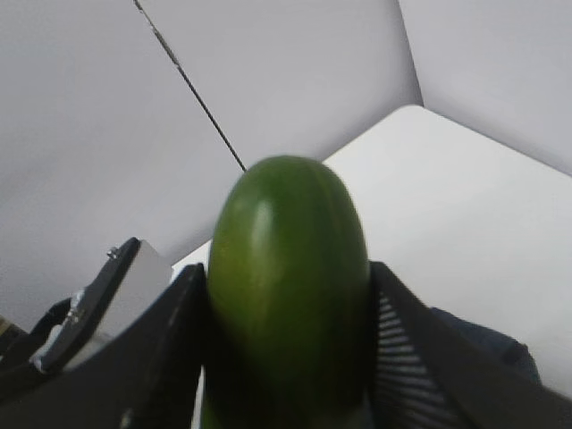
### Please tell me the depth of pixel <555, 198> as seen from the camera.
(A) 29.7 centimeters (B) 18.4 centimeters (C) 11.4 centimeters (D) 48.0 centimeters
D

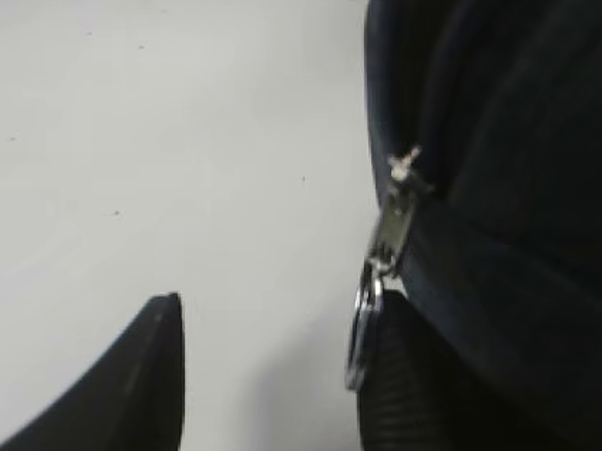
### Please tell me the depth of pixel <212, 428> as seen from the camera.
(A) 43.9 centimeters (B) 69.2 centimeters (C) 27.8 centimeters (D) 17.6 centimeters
D

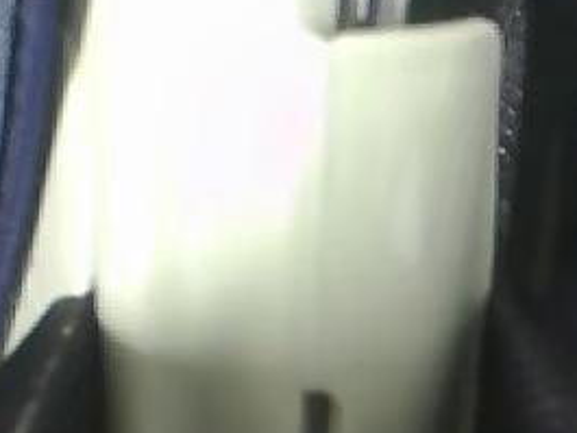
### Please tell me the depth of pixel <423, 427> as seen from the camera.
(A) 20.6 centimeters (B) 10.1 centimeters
B

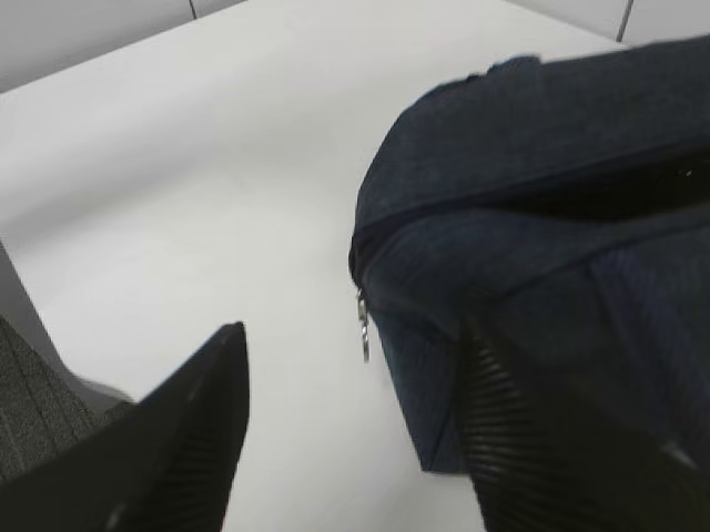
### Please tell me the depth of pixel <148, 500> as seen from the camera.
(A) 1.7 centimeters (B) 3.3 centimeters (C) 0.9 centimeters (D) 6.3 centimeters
D

